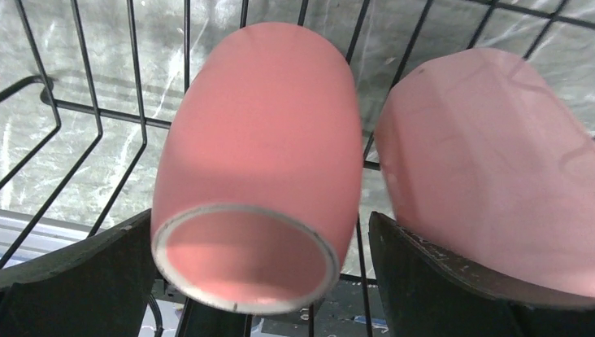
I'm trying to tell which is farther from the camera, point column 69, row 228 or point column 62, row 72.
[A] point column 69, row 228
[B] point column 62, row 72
A
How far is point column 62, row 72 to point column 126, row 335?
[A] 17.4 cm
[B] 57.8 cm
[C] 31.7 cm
A
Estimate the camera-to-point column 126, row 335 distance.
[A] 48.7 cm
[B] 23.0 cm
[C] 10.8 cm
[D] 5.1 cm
C
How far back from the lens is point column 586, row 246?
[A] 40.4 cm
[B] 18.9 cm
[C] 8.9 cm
C
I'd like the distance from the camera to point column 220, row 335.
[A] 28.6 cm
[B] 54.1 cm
A
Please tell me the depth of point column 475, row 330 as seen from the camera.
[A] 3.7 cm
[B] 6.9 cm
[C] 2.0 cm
B
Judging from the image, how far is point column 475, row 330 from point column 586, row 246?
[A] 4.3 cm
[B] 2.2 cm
A
